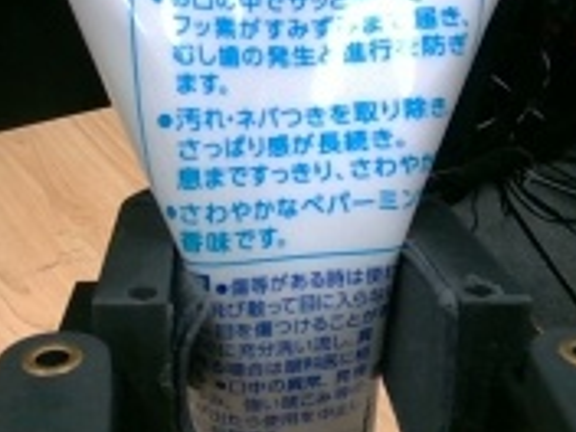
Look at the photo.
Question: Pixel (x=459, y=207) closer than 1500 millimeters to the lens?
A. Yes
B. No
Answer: B. No

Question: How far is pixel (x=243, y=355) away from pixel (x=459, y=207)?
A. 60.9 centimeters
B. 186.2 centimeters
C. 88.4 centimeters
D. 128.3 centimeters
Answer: B. 186.2 centimeters

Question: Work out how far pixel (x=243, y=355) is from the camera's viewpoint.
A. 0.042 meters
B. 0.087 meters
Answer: B. 0.087 meters

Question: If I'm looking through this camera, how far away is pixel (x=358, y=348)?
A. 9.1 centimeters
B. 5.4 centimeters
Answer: A. 9.1 centimeters

